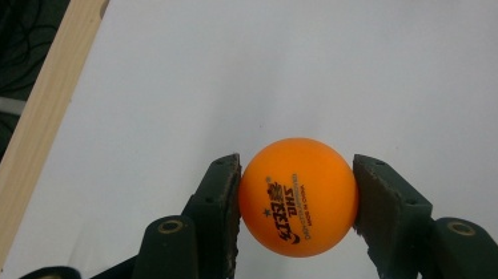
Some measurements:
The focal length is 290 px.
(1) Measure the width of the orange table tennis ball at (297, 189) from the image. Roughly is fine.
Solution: 3 cm
